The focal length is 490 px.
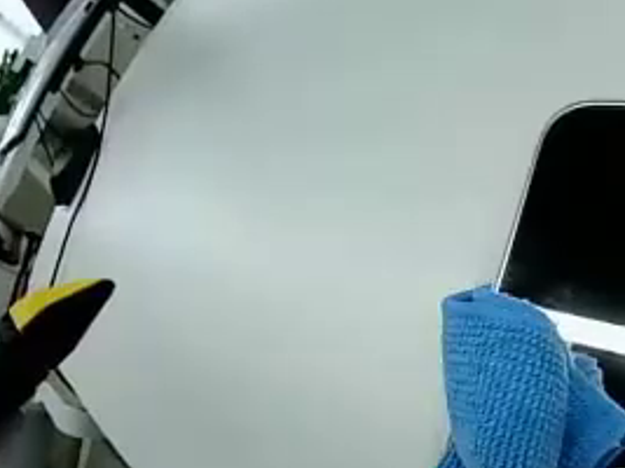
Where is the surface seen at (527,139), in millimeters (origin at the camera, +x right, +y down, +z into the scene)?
(77, -36, 166)

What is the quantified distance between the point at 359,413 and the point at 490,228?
0.081 meters

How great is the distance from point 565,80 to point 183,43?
45.4 cm

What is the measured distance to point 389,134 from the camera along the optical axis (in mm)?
215

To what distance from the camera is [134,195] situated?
15.58 inches

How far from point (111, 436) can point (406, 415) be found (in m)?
0.224

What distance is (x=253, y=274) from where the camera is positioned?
0.779ft

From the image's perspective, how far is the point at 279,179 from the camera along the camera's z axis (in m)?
0.256

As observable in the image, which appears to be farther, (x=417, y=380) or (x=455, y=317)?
(x=417, y=380)

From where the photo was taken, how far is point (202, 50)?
1.480ft

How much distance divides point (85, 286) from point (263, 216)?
9.7cm

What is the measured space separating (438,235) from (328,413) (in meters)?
0.078

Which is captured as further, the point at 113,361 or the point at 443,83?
the point at 113,361

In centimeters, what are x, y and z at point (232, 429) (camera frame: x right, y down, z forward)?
(-4.0, 8.4, 20.9)

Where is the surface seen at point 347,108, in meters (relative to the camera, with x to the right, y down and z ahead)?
(0.015, -0.063, 0.244)

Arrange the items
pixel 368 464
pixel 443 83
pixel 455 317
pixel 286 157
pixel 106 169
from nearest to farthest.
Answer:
pixel 455 317
pixel 368 464
pixel 443 83
pixel 286 157
pixel 106 169

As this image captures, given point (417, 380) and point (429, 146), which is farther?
point (429, 146)

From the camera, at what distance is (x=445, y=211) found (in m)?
0.177

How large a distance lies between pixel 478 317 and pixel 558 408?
0.082 ft

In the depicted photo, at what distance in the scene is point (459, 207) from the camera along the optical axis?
6.84 inches

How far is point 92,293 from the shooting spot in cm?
20.2

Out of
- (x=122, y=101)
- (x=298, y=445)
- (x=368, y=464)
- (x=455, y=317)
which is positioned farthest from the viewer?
(x=122, y=101)

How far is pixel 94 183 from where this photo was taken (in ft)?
1.678
